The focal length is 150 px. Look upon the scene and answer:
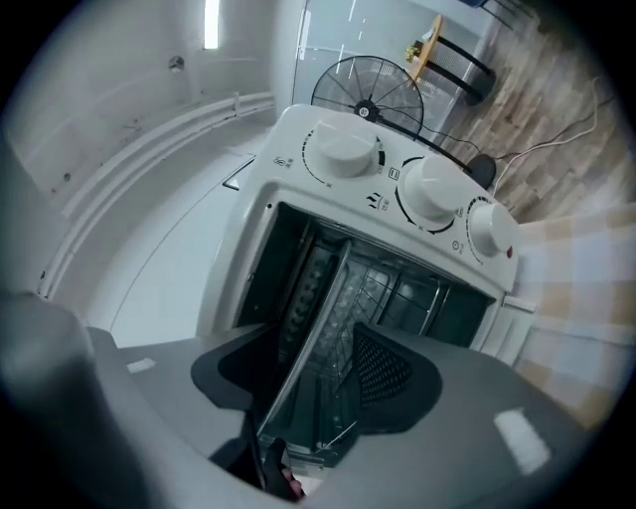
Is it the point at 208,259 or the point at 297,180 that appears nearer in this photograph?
the point at 297,180

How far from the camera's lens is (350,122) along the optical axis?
7.3 centimetres

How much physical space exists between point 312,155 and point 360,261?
0.873 feet

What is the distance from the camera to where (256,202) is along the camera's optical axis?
0.295ft

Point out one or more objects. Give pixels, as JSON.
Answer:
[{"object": "shiny metal baking tray", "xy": [308, 338]}]

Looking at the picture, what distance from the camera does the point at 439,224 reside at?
8.1 cm

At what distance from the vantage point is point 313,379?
0.986 ft

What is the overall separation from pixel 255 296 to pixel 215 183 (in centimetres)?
164.2

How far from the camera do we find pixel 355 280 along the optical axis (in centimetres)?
32.9

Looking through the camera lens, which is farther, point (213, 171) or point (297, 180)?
point (213, 171)

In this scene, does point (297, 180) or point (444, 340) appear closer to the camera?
point (297, 180)

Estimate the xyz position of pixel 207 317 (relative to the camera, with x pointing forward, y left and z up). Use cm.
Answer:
(8.9, 7.7, -4.7)

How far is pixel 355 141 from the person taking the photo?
72mm

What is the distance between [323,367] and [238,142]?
2.615 metres

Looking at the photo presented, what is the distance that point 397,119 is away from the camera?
0.766m

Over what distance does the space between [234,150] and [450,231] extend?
2.343m

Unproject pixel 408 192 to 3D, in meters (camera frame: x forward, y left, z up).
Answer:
(0.079, -0.057, 0.036)

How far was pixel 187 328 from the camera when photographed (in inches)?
25.92
